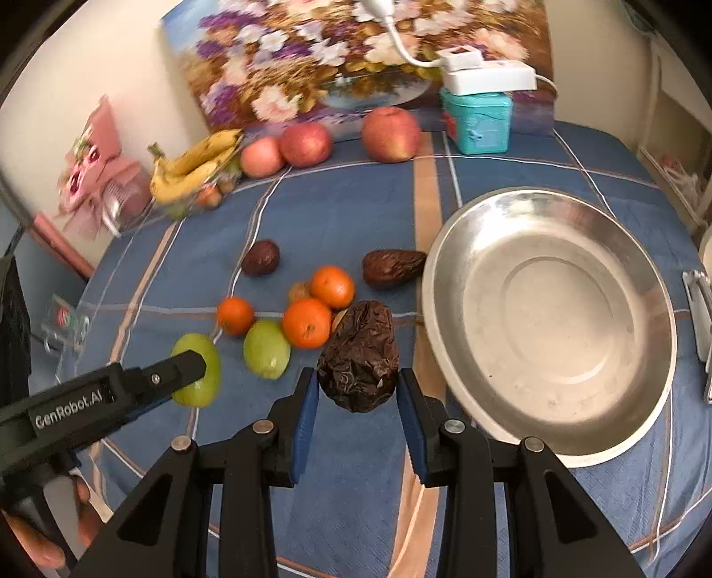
Input: Exceeds 5 centimetres in width: the wrinkled date?
Output: No.
Input: Can you see whether the wrinkled date or the steel plate is farther from the camera?
Output: Looks like the steel plate.
